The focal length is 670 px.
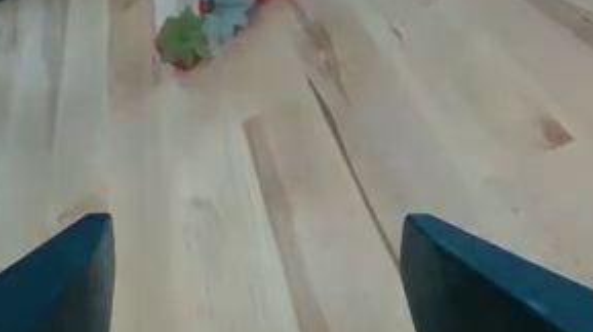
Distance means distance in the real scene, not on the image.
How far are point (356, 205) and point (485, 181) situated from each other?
0.055m

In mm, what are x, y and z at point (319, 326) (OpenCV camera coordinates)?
(8, 62, 264)

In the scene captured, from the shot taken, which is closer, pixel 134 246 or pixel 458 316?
pixel 458 316

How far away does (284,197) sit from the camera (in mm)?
322

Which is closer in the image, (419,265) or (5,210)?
(419,265)

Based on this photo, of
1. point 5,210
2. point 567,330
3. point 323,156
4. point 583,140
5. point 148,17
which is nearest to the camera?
point 567,330

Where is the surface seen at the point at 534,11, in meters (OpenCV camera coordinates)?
(0.119, -0.079, 0.349)

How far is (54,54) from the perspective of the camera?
21.45 inches

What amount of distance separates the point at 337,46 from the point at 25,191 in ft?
0.707

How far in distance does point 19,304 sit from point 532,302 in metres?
0.057

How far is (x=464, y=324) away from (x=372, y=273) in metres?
0.184

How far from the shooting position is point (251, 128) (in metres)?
0.370

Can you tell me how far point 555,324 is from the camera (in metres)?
0.074

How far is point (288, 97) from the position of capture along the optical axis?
37.6 cm

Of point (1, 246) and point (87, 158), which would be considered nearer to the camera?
point (1, 246)

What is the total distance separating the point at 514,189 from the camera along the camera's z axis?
0.911 feet

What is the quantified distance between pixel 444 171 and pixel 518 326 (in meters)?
0.221

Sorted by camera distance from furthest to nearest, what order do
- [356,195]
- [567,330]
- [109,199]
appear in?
[109,199] → [356,195] → [567,330]

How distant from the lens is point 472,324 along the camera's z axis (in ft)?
0.292

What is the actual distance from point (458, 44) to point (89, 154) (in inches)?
9.06

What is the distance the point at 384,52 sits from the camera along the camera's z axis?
37.3 centimetres

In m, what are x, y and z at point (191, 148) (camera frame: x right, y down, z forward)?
(-0.060, -0.010, 0.376)

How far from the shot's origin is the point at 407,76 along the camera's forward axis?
0.350 m
